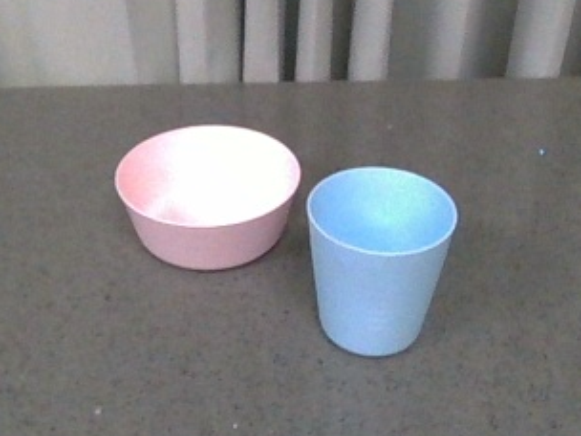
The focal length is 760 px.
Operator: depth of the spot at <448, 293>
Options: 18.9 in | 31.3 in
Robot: 18.9 in
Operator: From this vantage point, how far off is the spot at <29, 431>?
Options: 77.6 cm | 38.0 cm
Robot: 38.0 cm
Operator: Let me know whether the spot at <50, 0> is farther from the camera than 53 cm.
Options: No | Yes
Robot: Yes
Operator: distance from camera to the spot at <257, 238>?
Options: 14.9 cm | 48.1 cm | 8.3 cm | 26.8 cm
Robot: 48.1 cm
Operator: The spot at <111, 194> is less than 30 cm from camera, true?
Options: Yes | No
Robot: No
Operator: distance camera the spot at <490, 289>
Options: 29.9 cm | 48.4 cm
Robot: 48.4 cm
